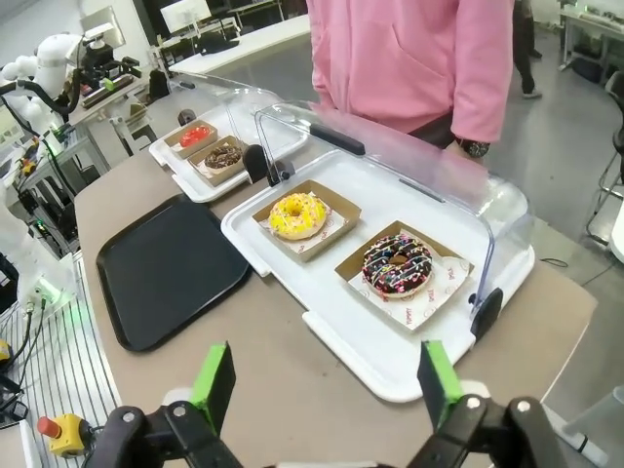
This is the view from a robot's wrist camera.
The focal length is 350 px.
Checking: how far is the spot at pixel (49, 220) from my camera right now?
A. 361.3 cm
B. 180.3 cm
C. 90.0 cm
B.
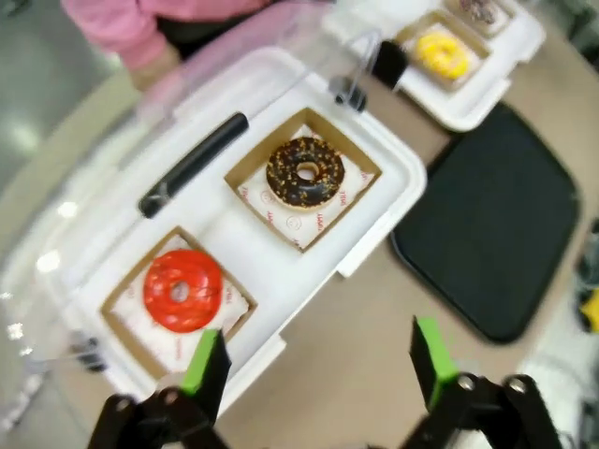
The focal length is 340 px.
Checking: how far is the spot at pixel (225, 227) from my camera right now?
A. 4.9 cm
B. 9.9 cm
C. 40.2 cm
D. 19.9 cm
C.
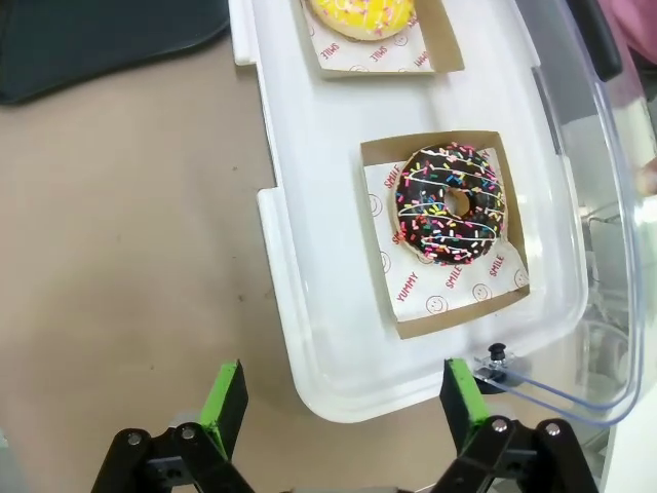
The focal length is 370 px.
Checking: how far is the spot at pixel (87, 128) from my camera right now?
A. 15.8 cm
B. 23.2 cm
B.
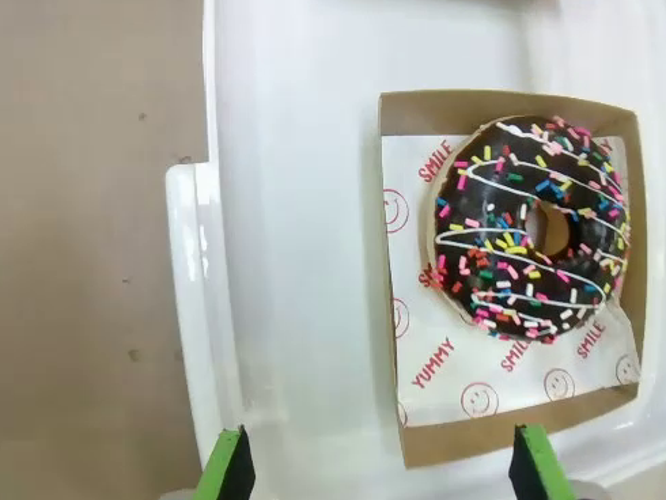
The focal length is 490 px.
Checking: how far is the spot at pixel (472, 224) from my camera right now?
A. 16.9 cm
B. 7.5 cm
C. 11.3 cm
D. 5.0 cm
A.
